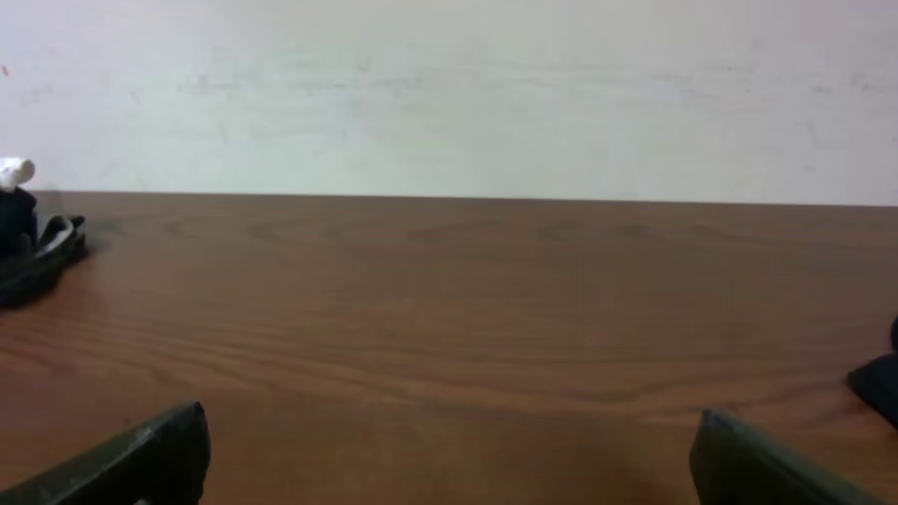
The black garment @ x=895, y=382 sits 30 centimetres from the camera.
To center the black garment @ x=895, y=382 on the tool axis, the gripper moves 28 centimetres to the right and 12 centimetres down.
